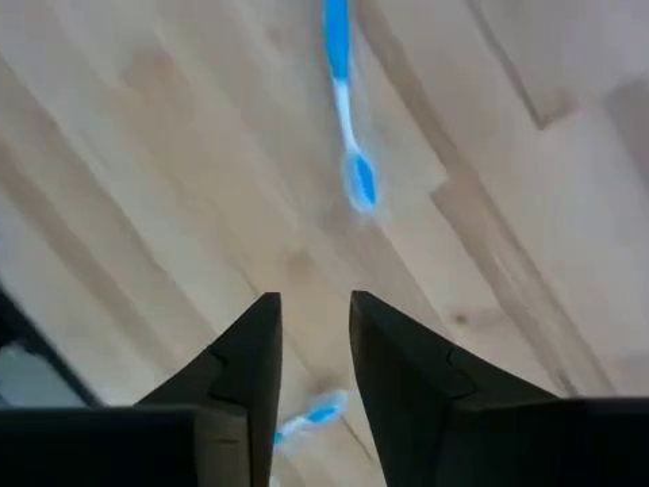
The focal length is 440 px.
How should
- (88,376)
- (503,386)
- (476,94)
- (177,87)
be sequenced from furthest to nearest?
1. (88,376)
2. (177,87)
3. (476,94)
4. (503,386)

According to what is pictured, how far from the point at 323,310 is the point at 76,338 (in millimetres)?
202

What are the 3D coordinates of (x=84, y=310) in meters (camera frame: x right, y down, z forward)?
(-0.179, 0.050, 0.311)

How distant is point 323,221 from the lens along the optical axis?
0.248 metres

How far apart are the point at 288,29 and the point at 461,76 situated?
0.085 m

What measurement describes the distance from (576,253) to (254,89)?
182 millimetres

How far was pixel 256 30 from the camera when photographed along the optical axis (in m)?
0.215

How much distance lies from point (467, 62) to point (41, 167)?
26.0 cm

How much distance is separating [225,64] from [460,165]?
13.0 cm

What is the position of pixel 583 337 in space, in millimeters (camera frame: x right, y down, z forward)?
(136, 50, 245)

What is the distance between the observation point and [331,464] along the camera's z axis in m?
0.319

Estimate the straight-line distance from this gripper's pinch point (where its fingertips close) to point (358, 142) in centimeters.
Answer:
13.7

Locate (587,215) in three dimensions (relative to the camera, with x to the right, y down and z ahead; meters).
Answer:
(0.125, -0.013, 0.221)

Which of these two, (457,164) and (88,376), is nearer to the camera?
(457,164)

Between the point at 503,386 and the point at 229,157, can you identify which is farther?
the point at 229,157

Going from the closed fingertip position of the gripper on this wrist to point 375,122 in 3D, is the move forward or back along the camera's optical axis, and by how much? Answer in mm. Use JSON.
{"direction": "forward", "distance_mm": 112}

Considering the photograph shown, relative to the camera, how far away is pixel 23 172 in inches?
10.79

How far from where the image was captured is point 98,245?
285 mm

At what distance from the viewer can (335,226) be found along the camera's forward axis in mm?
248

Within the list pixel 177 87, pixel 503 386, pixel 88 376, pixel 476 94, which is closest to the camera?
pixel 503 386

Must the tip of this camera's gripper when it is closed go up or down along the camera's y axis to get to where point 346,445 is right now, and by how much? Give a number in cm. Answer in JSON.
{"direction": "down", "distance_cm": 12.3}

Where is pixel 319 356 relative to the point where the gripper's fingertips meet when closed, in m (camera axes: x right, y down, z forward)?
(-0.003, 0.055, 0.174)

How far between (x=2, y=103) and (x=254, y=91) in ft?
0.560

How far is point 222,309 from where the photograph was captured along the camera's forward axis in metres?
0.285

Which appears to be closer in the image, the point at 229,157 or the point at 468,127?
the point at 468,127

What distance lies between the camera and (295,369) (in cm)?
29.2

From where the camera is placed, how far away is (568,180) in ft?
0.712
